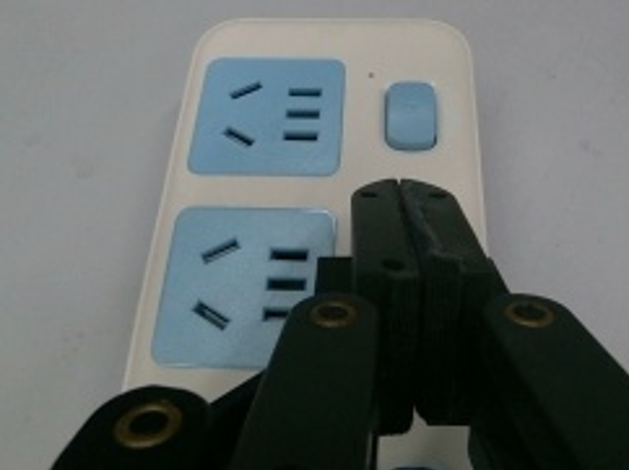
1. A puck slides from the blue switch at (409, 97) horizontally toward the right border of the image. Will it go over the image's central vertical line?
No
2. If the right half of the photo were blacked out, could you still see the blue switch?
No
